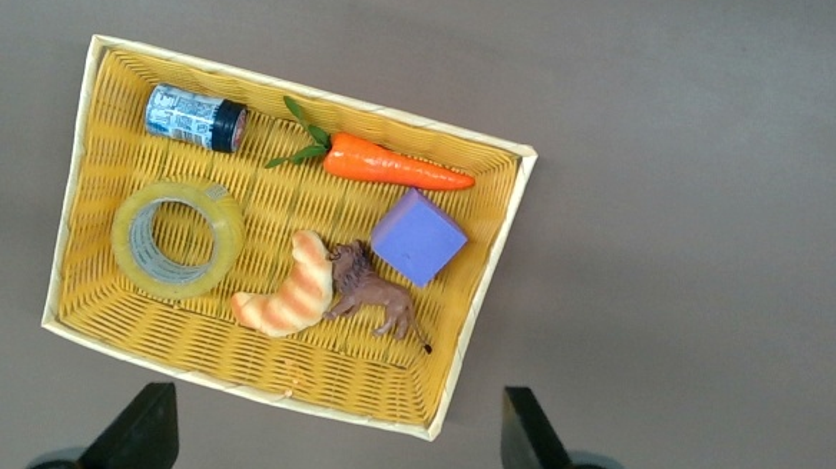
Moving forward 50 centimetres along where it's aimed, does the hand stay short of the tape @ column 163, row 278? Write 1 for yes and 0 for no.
0
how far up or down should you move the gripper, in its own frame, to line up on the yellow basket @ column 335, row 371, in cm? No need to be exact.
Down: 16 centimetres
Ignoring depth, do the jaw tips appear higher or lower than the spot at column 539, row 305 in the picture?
Lower
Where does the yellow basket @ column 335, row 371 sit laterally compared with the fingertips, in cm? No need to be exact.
Left: 3 centimetres
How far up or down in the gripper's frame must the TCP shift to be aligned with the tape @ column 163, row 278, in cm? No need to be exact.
Down: 6 centimetres
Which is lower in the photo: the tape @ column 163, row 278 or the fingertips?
The fingertips
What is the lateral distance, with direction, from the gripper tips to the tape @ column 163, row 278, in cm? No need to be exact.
Left: 19 centimetres
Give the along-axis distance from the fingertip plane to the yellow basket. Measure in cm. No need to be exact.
Roughly 38 centimetres
